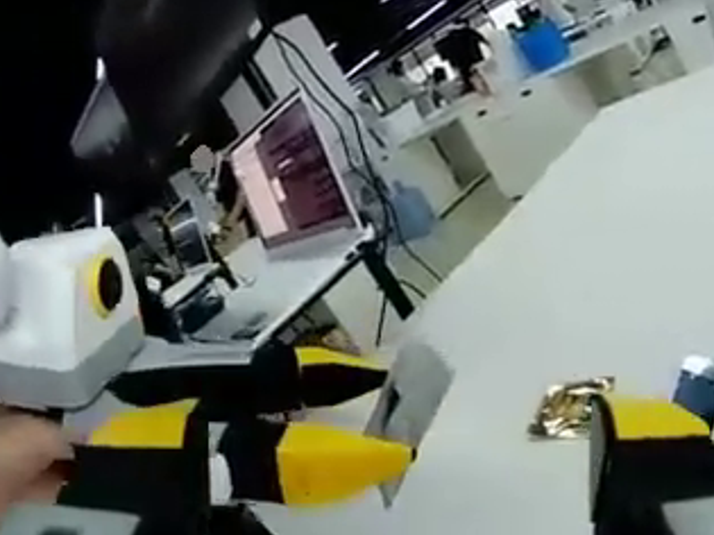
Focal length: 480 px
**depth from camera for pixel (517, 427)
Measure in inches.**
14.6 inches

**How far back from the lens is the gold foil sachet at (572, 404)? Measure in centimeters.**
35.0 centimeters

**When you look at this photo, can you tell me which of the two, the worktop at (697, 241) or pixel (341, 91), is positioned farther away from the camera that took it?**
Pixel (341, 91)

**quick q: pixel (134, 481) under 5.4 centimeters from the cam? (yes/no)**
No

